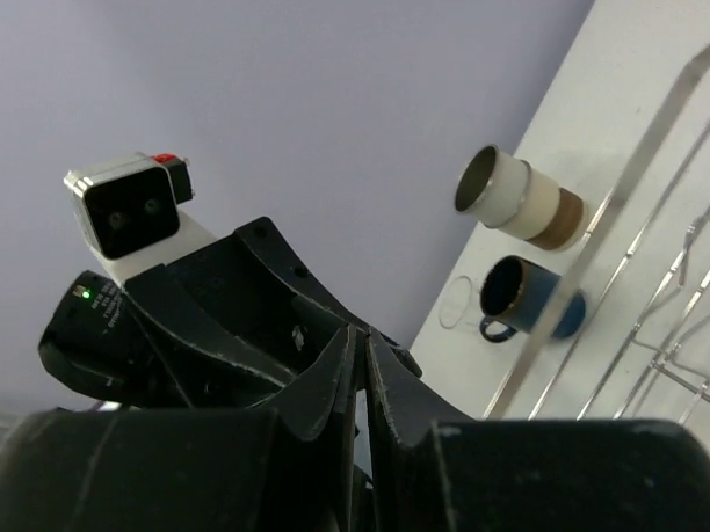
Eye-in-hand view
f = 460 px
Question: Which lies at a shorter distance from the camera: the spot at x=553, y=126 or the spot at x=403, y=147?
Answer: the spot at x=553, y=126

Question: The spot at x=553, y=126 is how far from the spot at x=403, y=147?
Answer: approximately 0.208m

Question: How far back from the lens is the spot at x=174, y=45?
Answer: approximately 0.595m

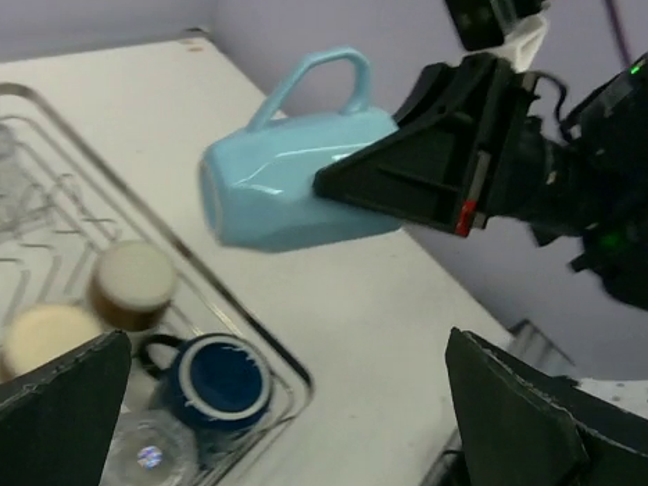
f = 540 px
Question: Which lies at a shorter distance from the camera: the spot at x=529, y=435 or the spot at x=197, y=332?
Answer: the spot at x=529, y=435

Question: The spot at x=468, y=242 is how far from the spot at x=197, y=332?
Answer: approximately 0.480m

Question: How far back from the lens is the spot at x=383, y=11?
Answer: approximately 0.805m

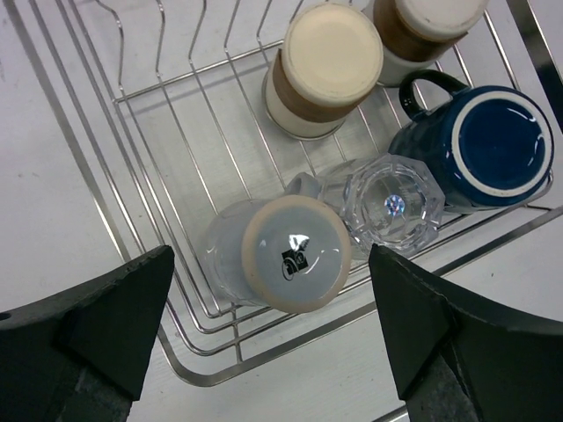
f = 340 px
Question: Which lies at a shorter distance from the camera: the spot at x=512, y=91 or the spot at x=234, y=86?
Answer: the spot at x=512, y=91

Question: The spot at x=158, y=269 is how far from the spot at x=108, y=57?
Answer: approximately 0.252m

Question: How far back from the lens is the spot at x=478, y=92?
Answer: approximately 0.221m

